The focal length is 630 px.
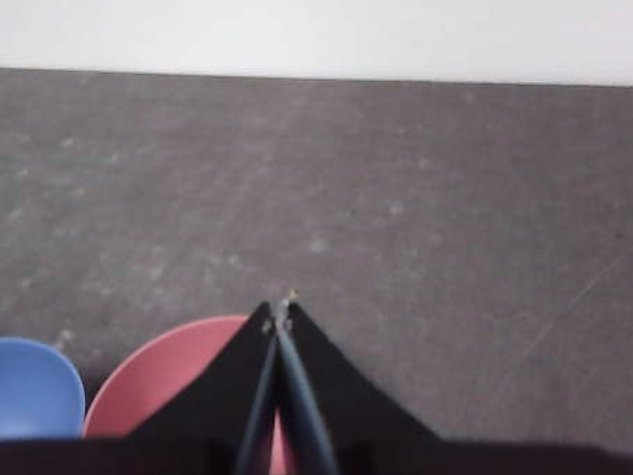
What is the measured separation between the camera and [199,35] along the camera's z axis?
806 millimetres

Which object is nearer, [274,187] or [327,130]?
[274,187]

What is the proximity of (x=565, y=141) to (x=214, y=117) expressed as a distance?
389 millimetres

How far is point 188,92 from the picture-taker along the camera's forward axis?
0.80 meters

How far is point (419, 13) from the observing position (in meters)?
0.74

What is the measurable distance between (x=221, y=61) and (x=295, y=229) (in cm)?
35.6

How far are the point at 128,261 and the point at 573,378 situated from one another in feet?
1.19

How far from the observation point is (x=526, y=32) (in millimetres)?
729

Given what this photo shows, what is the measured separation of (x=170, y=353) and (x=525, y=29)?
0.56 meters

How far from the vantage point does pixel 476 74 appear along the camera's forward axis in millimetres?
773

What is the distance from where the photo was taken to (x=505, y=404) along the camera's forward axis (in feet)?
1.40

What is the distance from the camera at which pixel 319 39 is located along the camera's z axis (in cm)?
78.0

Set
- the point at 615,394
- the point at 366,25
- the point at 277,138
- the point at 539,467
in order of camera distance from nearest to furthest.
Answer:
1. the point at 539,467
2. the point at 615,394
3. the point at 277,138
4. the point at 366,25

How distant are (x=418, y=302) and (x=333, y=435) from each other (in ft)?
1.39

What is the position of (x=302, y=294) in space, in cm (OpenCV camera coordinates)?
(-1.1, 4.6, 51.0)

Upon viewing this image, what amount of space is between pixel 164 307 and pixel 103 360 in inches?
2.50

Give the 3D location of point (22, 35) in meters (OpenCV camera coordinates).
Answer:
(-0.416, -0.286, 0.855)

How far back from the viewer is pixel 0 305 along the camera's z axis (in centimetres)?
51.7

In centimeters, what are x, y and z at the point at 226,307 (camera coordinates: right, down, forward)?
(-7.3, 5.6, 50.5)

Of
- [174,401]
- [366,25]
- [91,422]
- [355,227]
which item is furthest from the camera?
[366,25]

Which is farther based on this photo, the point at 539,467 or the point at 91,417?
the point at 91,417

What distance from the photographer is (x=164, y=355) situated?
0.39 metres

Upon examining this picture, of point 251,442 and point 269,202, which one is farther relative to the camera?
point 269,202
